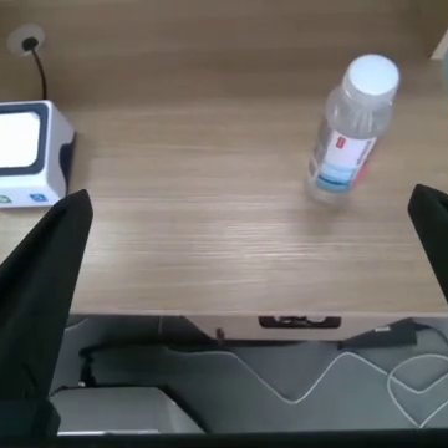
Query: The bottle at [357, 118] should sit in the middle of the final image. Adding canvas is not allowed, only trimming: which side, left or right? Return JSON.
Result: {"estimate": "left"}
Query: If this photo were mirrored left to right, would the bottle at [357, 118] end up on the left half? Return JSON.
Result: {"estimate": "yes"}
